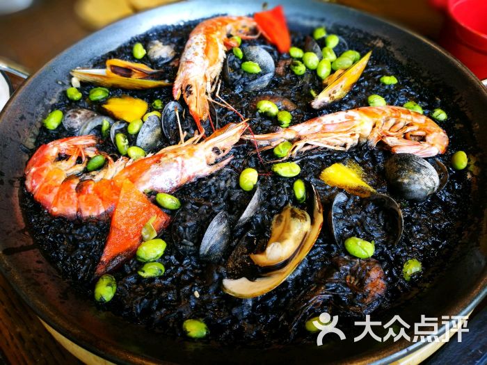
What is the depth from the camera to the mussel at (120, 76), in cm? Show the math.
Edge pixels: (70, 71), (171, 83)
Actual size across the view ≈ 8.9 cm
Size in pixels = √((171 - 70)² + (83 - 71)²) = 102 px
Focal length ≈ 380 px
Depth = focal length · actual size / size in pixels = 380 · 8.9 / 102 = 33.2 cm
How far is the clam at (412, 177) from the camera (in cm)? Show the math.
Edge pixels: (385, 176), (439, 177)
Actual size across the view ≈ 3.4 cm
Size in pixels = √((439 - 385)² + (177 - 176)²) = 54 px
Depth = focal length · actual size / size in pixels = 380 · 3.4 / 54 = 23.9 cm
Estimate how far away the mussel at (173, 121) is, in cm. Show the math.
Edge pixels: (164, 106), (179, 141)
Actual size across the view ≈ 2.8 cm
Size in pixels = √((179 - 164)² + (141 - 106)²) = 38 px
Depth = focal length · actual size / size in pixels = 380 · 2.8 / 38 = 28.0 cm
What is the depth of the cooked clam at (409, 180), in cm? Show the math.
Edge pixels: (385, 177), (440, 177)
Actual size across the view ≈ 3.4 cm
Size in pixels = 440 - 385 = 55 px
Depth = focal length · actual size / size in pixels = 380 · 3.4 / 55 = 23.5 cm
